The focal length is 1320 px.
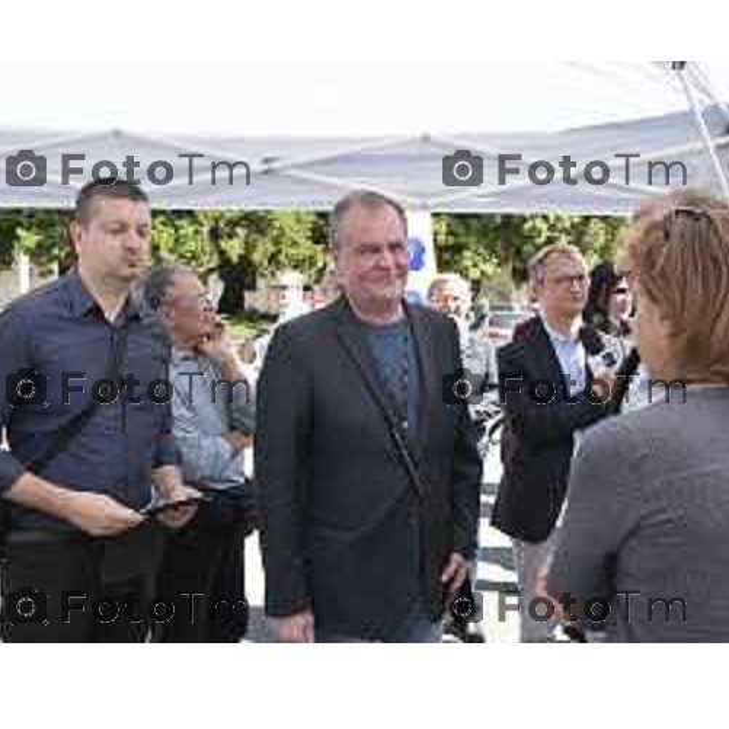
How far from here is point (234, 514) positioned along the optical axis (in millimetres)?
4146

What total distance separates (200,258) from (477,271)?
7572 mm

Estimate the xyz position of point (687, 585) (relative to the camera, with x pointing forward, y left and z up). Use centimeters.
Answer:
(170, -42, -29)

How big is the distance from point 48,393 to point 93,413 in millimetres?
108

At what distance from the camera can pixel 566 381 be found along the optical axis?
4349 millimetres

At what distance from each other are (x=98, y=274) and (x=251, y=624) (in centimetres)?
290

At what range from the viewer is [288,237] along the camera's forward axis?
3104 centimetres

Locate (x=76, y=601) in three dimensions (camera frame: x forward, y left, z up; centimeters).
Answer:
(293, 64, -53)

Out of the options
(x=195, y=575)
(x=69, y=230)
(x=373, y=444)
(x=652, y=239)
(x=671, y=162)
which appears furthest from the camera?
(x=671, y=162)

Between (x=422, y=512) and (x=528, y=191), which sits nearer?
(x=422, y=512)

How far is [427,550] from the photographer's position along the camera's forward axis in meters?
2.90

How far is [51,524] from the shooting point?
9.51 feet

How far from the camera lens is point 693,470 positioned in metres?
1.66

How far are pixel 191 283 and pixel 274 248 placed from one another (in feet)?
90.8

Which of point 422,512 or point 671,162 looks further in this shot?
point 671,162

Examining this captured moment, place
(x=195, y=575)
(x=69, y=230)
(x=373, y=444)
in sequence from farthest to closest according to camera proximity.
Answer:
(x=195, y=575), (x=69, y=230), (x=373, y=444)

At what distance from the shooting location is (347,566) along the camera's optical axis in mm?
2821

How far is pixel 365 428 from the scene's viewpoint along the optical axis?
2.77 meters

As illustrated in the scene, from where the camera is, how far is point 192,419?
4082 mm

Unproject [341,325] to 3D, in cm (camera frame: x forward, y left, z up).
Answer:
(282, 5, 8)

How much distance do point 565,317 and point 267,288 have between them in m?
32.0

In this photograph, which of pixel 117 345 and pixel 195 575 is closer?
pixel 117 345

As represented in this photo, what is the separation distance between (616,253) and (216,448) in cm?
242
